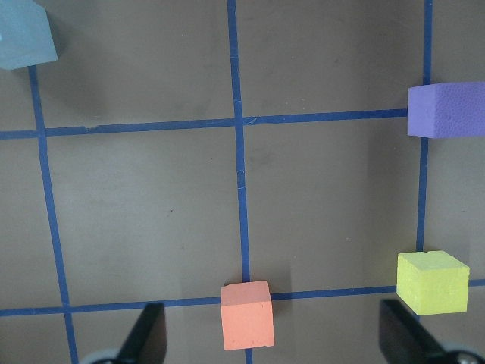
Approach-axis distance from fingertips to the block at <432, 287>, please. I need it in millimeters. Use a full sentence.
To be level with the block at <432, 287>, the gripper must still advance 254mm.
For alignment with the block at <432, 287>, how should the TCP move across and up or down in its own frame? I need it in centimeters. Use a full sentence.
The in-plane displacement from the gripper axis to the block at <432, 287> amounts to 21.4cm right and 9.8cm down.
